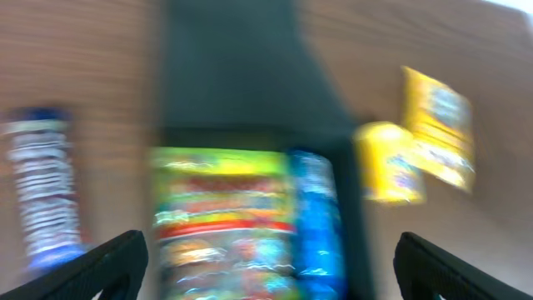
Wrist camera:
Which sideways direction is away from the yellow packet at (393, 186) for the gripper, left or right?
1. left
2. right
1
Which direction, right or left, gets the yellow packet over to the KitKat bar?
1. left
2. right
1
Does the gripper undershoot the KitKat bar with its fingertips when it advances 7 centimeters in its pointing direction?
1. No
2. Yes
2
